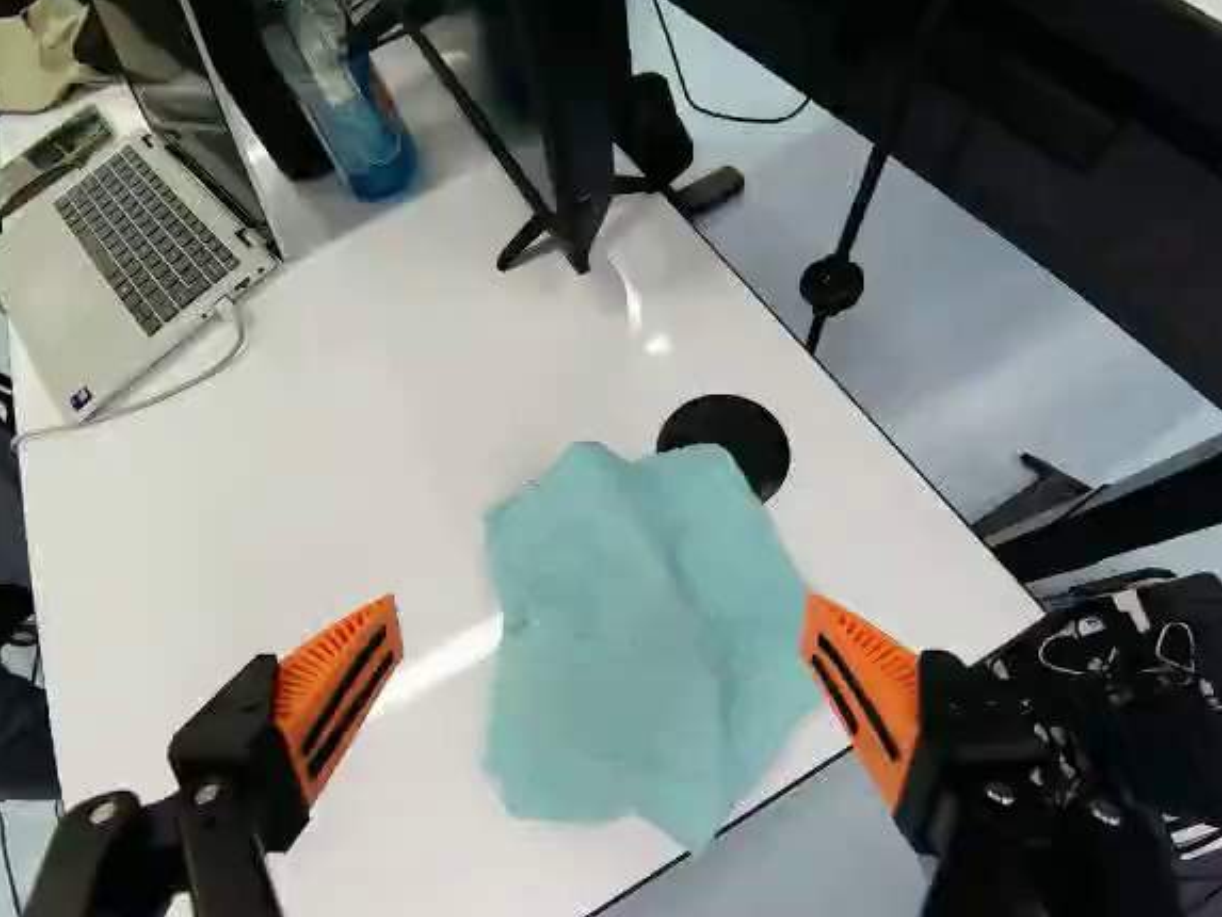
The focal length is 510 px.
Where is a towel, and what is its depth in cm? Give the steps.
Pixel: (638, 636)
Edges: (652, 453), (652, 824)
Span in pixels = 824 - 453 = 371 px
Physical span ~ 21.1 cm
Depth = focal length * physical span / span in pixels = 510 * 21.1 / 371 = 29.0 cm
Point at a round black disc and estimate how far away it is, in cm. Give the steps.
Pixel: (728, 442)
Edges: (675, 410), (788, 466)
Span in pixels = sqrt((788 - 675)**2 + (466 - 410)**2) = 126 px
Physical span ~ 8.5 cm
Depth = focal length * physical span / span in pixels = 510 * 8.5 / 126 = 34.4 cm
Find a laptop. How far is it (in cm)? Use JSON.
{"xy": [139, 239], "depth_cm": 49.6}
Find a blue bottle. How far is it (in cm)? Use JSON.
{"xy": [365, 131], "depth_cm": 42.9}
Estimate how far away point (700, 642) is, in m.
0.27
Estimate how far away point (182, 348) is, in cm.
44.7
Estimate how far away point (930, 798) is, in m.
0.11
